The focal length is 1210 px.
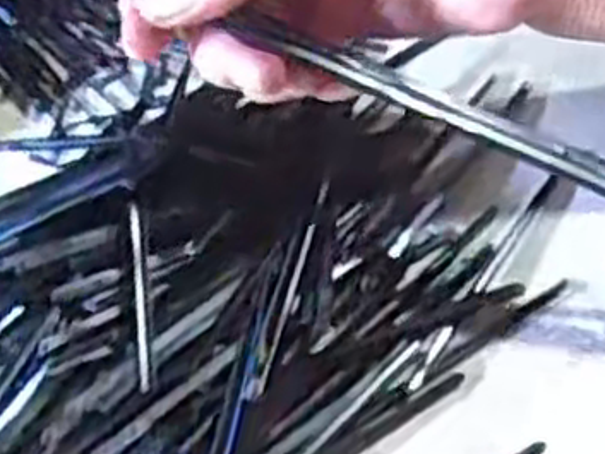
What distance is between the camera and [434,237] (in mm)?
357

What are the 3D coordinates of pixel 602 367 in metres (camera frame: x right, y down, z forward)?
(0.082, 0.038, 0.339)

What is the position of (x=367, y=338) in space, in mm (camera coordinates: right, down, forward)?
(18, 30, 334)

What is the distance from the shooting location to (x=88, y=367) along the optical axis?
1.049 feet

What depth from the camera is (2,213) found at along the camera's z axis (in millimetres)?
357

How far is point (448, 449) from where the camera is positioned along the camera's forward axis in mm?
325

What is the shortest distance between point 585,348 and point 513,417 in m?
0.030

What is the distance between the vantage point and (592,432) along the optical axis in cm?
32.7

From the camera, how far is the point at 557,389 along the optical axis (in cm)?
33.4

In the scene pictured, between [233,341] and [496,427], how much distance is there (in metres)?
0.073

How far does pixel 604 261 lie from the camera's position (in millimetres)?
357

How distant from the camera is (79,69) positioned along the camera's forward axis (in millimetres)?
406

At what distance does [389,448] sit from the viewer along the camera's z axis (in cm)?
32.7

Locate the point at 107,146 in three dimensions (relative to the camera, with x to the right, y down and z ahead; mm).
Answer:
(-59, -25, 364)

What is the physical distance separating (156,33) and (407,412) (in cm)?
12.1
